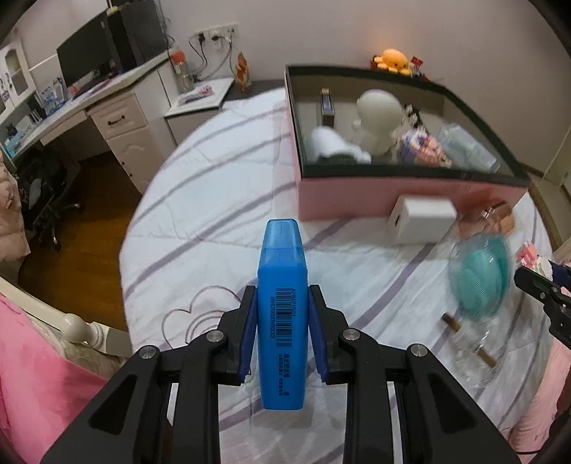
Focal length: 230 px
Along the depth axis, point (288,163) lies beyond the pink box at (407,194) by 0.06 meters.
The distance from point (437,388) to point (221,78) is 1.47 meters.
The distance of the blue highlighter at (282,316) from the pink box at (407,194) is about 0.13 meters.
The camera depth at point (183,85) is 0.98 meters.
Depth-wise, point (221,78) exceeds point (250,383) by 0.96 meters.
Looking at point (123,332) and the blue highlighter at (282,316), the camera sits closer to the blue highlighter at (282,316).
